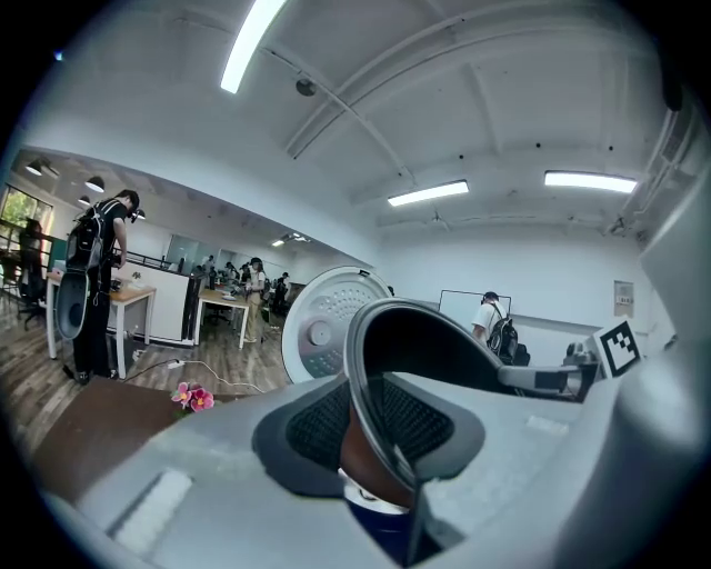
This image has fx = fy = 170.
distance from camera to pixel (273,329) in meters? 3.84 meters
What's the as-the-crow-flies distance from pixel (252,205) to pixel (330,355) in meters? 2.80 meters
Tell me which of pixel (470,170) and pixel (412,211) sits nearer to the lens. pixel (470,170)
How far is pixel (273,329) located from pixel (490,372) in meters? 4.45 meters
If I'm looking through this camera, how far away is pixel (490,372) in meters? 0.16 meters
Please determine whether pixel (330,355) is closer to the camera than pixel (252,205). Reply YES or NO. YES
